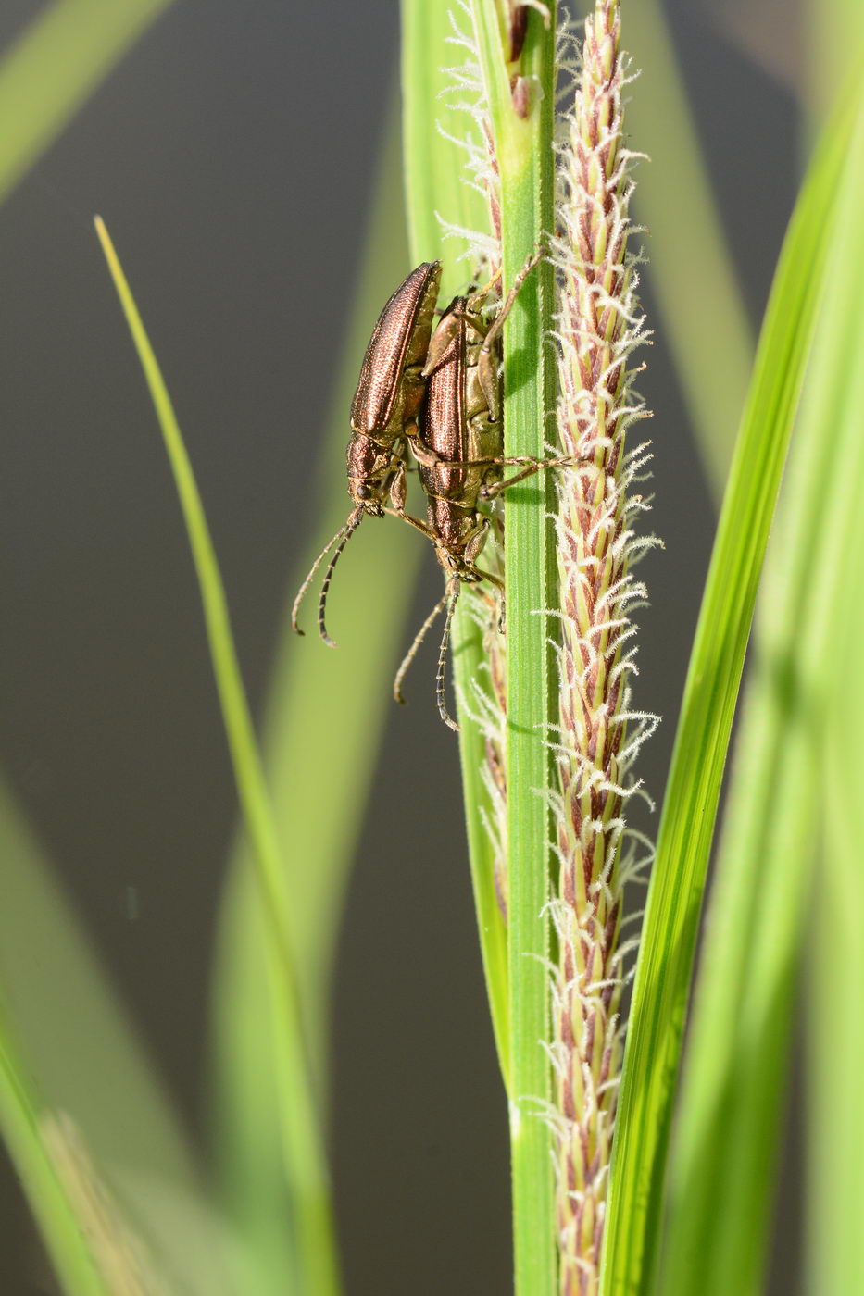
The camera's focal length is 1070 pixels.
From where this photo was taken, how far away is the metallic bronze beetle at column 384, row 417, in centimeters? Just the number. 3.7
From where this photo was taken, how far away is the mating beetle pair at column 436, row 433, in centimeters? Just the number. 3.3
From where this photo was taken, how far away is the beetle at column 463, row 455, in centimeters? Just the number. 3.3
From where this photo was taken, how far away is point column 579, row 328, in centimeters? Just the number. 2.3
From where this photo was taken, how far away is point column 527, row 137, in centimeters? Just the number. 2.2
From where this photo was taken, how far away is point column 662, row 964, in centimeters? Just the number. 2.4
